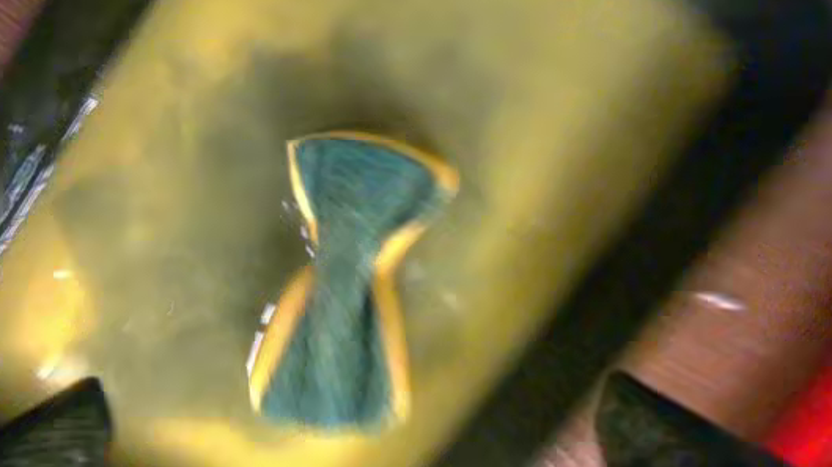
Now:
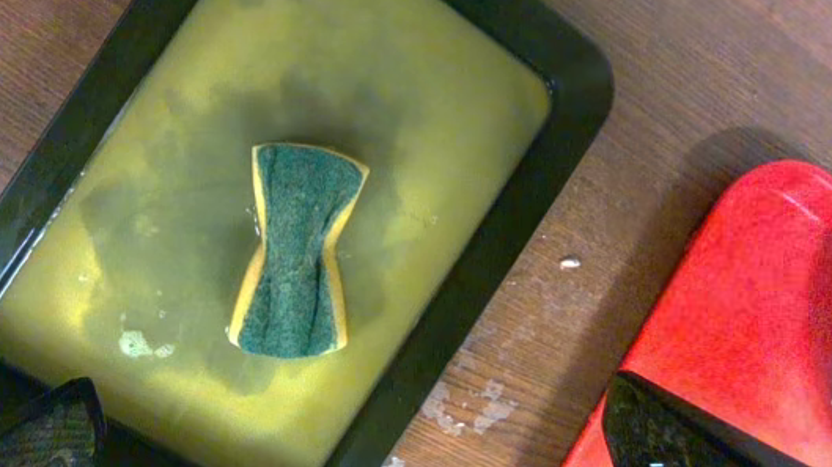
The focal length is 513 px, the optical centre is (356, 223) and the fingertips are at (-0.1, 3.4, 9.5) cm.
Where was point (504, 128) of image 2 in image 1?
[656, 106]
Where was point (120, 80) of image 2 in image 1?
[97, 29]
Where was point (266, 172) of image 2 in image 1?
[310, 180]
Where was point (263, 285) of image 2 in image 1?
[296, 337]
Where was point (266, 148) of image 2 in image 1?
[308, 144]
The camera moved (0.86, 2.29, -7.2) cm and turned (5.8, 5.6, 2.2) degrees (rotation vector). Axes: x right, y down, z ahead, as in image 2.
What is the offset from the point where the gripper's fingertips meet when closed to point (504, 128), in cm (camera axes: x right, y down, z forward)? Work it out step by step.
Match in image 1: (656, 106)
Lens distortion: small
With the camera's turn undone = (656, 106) rotated by (-5.8, -5.6, -2.2) degrees = (584, 154)
Disparity in x = 584 - 504 = 80 px
Pixels from centre = 584 - 356 = 228 px
Depth = (focal length * move right - pixels from centre * move ahead) / disparity = (513 * 0.86 - 228 * (-7.2)) / 80 = (441.18 - (-1641.6)) / 80 = 2082.78 / 80 = 26.0 cm
Right of the camera = (x - centre x) * depth / focal length = (504 - 356) * 26.0 / 513 = 7.5 cm
Down from the camera = (y - centre y) * depth / focal length = (128 - 223) * 26.0 / 513 = -4.8 cm
From the fingertips = (right, down, depth) - fingertips = (7.5, -4.8, 26.0) - (-0.1, 3.4, 9.5) = (7.6, -8.2, 16.5) cm
If I closed now, would that point be between the fingertips? no
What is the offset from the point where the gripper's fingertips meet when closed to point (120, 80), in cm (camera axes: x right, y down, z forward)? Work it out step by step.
Match in image 1: (97, 29)
Lens distortion: small
With the camera's turn undone = (97, 29) rotated by (-5.8, -5.6, -2.2) degrees = (34, 88)
Disparity in x = 34 - 120 = -86 px
Pixels from centre = 34 - 356 = -322 px
Depth = (focal length * move right - pixels from centre * move ahead) / disparity = (513 * 0.86 - (-322) * (-7.2)) / (-86) = (441.18 - 2318.4) / (-86) = -1877.22 / (-86) = 21.8 cm
Right of the camera = (x - centre x) * depth / focal length = (120 - 356) * 21.8 / 513 = -10.0 cm
Down from the camera = (y - centre y) * depth / focal length = (80 - 223) * 21.8 / 513 = -6.1 cm
From the fingertips = (right, down, depth) - fingertips = (-10.0, -6.1, 21.8) - (-0.1, 3.4, 9.5) = (-9.9, -9.5, 12.3) cm
If I closed now, would that point be between the fingertips? no
